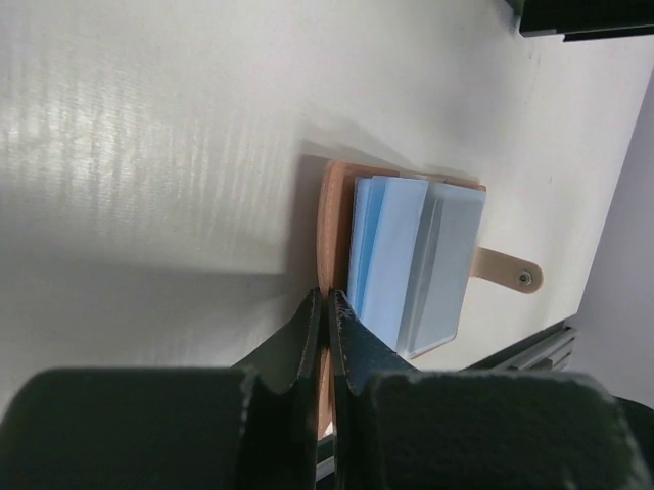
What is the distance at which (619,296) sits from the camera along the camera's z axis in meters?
0.637

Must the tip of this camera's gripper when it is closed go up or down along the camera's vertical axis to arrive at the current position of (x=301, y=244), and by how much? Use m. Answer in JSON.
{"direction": "up", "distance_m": 0.019}

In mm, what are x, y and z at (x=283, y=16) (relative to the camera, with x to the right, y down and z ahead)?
(-11, -70, 119)

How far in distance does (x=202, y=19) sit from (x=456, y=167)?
0.516 feet

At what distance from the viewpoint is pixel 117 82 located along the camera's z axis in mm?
93

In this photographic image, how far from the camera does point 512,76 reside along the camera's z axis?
0.785 ft

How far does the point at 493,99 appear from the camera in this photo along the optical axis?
0.229 m

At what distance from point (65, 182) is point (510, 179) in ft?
0.891

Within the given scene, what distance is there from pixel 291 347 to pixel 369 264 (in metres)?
0.075

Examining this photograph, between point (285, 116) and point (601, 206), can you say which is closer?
point (285, 116)

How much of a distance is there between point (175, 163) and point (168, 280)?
0.033m

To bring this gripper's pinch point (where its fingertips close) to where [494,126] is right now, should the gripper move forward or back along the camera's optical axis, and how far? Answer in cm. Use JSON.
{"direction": "forward", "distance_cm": 8.9}

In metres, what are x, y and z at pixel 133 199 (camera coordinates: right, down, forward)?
(-0.048, -0.013, 0.102)

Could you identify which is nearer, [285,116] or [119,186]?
[119,186]

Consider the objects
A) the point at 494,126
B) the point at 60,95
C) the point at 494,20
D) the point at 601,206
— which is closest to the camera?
the point at 60,95

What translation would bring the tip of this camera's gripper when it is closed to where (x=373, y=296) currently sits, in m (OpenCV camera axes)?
(0.024, 0.003, 0.018)

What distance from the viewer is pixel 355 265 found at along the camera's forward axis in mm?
154

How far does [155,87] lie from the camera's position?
99 millimetres

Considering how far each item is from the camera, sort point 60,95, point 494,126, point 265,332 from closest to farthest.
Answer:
point 60,95 → point 265,332 → point 494,126

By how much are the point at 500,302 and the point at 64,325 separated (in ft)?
1.051

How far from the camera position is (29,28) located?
79mm

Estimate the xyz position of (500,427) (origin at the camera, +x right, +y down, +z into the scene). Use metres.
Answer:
(0.014, 0.014, 0.030)

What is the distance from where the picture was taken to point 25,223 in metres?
0.087

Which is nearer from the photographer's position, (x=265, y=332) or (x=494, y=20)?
(x=265, y=332)

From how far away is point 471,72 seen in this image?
0.204 meters

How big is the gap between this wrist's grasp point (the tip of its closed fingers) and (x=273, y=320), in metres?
0.018

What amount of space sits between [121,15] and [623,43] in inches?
20.10
